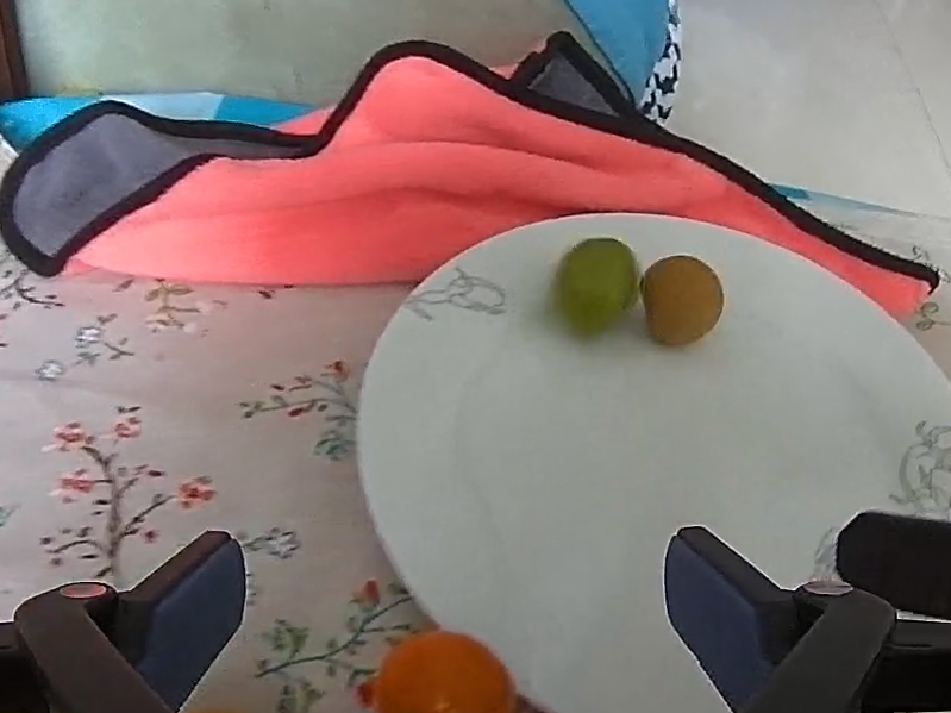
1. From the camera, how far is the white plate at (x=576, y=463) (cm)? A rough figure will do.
~26 cm.
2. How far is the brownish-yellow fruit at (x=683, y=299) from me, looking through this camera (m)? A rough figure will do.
~0.29 m.
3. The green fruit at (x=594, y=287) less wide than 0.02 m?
No.
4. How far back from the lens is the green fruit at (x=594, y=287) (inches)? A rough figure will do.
~11 in.
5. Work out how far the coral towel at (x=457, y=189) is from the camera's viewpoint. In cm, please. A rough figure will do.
~32 cm.
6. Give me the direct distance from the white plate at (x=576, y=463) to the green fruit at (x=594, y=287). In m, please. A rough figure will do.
~0.06 m.
